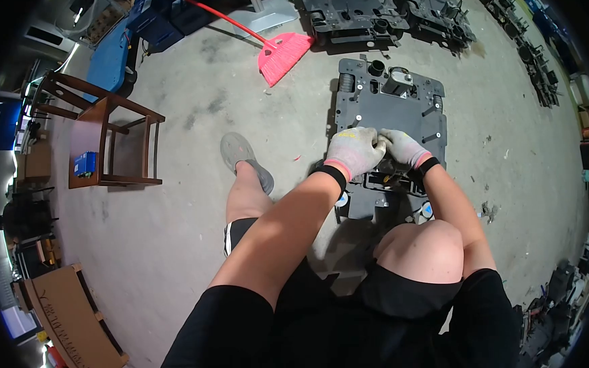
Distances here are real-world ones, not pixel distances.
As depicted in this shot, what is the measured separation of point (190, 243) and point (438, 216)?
982 millimetres

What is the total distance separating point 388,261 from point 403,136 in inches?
11.95

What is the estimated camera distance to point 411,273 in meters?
0.263

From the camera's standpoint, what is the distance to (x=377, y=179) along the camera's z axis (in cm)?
65.8

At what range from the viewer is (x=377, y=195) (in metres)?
0.659

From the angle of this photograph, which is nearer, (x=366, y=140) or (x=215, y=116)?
(x=366, y=140)

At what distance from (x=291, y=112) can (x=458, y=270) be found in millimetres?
780

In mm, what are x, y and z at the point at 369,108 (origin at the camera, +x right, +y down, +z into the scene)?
(249, -255, 631)

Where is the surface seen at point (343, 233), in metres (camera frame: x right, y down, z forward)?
(0.199, 0.197, 0.804)

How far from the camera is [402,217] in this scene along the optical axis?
25.69 inches

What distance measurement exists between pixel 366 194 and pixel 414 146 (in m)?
0.255

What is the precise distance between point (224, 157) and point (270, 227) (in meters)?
0.615

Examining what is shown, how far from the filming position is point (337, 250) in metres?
0.804

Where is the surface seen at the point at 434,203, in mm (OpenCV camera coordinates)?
(310, 40, 382)

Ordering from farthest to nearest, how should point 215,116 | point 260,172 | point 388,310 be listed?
point 215,116 → point 260,172 → point 388,310

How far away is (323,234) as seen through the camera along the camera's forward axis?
821 mm

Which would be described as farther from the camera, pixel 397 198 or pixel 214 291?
pixel 397 198

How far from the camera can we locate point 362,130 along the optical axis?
39.0 cm

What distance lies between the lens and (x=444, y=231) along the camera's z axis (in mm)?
270

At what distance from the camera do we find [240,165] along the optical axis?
714 mm

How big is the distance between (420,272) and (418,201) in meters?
0.462

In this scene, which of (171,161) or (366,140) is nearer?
(366,140)

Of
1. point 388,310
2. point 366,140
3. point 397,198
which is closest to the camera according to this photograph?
point 388,310
